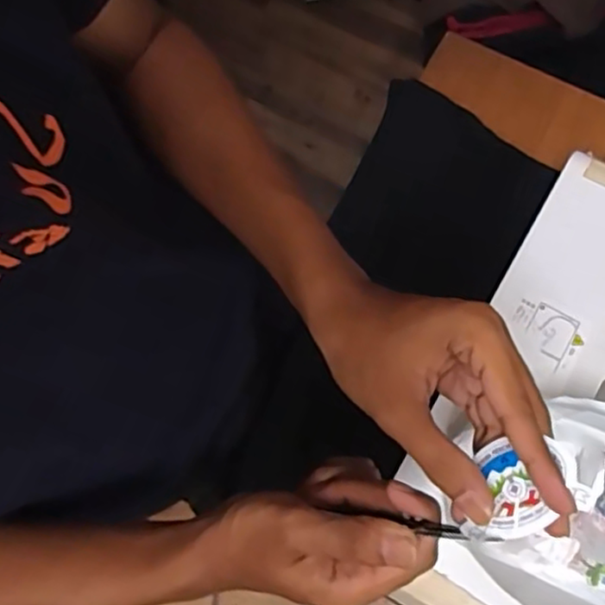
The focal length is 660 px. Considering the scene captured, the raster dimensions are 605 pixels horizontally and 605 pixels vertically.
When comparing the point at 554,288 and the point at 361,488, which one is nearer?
the point at 361,488

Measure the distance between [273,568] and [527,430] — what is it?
14.8 centimetres

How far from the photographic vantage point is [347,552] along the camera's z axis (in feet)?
1.079

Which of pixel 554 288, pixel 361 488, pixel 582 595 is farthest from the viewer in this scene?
pixel 554 288

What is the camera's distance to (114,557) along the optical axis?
1.300ft

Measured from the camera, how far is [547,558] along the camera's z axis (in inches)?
19.02

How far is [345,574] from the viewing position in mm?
341

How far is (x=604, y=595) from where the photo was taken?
1.536 ft

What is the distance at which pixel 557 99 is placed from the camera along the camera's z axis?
0.743 meters

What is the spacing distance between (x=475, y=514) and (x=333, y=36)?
160.1cm

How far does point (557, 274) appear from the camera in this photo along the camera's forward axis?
53.3 cm

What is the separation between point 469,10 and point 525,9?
8.1 centimetres

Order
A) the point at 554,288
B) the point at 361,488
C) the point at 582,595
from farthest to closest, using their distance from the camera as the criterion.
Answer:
the point at 554,288
the point at 582,595
the point at 361,488

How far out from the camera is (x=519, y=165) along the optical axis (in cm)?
67.2

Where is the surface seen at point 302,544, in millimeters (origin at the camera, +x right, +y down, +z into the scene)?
(3, 117, 337)

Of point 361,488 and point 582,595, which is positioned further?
point 582,595

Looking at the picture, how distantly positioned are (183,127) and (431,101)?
0.428 m

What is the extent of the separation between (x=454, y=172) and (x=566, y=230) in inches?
8.48

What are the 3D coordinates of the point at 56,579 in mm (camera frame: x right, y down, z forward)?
(-131, 151, 400)

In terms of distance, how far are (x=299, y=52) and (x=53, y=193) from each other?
1.512 meters

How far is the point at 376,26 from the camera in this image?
1.665m

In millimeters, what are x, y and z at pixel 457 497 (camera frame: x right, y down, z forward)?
(74, 90, 307)
